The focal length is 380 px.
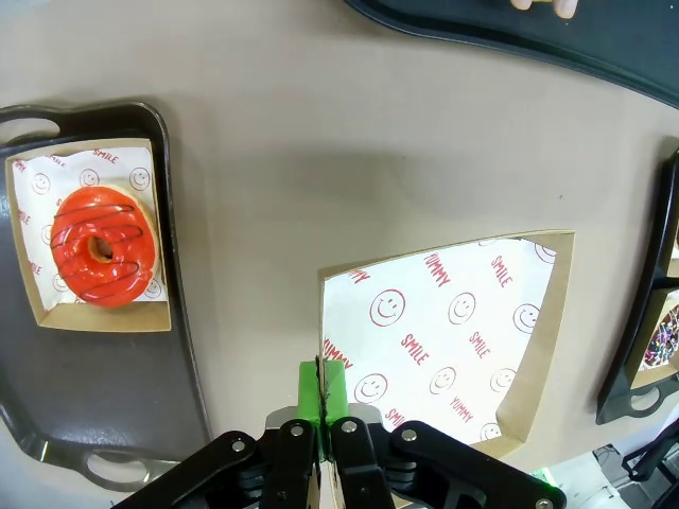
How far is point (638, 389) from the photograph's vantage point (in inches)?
17.17

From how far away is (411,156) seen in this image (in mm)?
289

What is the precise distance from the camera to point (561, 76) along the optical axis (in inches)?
10.85

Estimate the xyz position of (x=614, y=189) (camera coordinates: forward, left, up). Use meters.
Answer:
(0.319, -0.293, 0.076)

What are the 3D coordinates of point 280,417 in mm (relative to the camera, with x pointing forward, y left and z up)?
(110, 16, -47)

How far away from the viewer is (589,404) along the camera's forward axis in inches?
17.11

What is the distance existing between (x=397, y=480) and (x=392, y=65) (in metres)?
0.269

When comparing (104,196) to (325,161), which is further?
(325,161)

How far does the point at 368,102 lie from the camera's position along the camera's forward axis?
270mm

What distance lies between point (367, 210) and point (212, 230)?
123 mm

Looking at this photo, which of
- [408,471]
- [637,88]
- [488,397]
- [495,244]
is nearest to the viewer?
[408,471]

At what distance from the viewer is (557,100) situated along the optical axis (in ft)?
0.928

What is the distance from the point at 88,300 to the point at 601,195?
474mm

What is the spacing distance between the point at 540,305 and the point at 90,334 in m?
0.358

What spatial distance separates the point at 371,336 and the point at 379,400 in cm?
3.7

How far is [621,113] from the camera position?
0.292m

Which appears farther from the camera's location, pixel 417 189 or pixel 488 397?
pixel 417 189

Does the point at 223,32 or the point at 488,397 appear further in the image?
the point at 223,32

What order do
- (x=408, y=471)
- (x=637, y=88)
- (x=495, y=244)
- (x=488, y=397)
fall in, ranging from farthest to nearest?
(x=637, y=88) → (x=488, y=397) → (x=495, y=244) → (x=408, y=471)

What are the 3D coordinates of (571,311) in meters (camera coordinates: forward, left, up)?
(0.366, -0.263, -0.054)

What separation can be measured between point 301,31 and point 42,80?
0.215 m

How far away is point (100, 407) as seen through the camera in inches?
13.17

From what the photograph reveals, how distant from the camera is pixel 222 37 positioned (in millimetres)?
239
